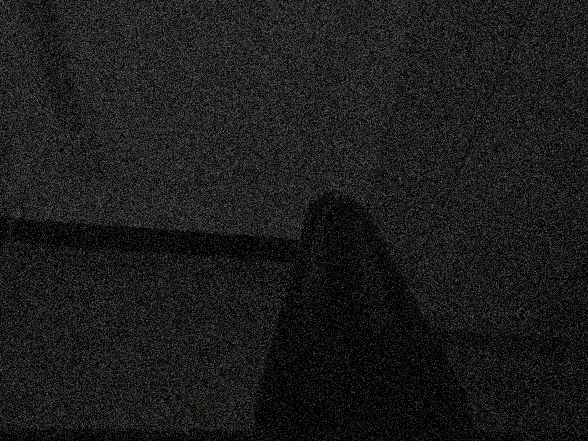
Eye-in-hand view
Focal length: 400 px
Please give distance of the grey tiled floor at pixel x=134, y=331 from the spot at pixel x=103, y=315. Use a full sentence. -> The spot at pixel x=103, y=315 lies at a distance from the grey tiled floor at pixel x=134, y=331 of about 73 mm.
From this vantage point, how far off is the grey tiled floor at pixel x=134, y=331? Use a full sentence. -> Along the camera's viewing axis, the grey tiled floor at pixel x=134, y=331 is 785 mm out.
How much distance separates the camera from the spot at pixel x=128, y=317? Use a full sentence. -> The spot at pixel x=128, y=317 lies at roughly 801 mm from the camera.
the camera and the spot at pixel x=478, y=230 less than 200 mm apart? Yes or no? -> no
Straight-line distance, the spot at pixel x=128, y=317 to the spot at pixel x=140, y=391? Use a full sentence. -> The estimated distance from the spot at pixel x=140, y=391 to the spot at pixel x=128, y=317 is 153 mm.
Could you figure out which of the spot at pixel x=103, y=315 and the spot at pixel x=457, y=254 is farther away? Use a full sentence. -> Comparing the spot at pixel x=457, y=254 and the spot at pixel x=103, y=315, the more distant object is the spot at pixel x=103, y=315.
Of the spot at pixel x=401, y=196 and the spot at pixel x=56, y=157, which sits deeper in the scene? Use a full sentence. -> Comparing how far the spot at pixel x=401, y=196 and the spot at pixel x=56, y=157 are from the camera, the farther is the spot at pixel x=56, y=157.
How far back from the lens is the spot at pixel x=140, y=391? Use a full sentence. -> The range from the camera to the spot at pixel x=140, y=391 is 713 mm.
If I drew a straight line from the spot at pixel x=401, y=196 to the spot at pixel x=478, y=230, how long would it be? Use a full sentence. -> The real-world distance between the spot at pixel x=401, y=196 and the spot at pixel x=478, y=230 is approximately 128 mm.
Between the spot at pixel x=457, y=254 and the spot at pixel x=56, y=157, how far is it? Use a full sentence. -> The distance from the spot at pixel x=56, y=157 to the spot at pixel x=457, y=254 is 713 mm.
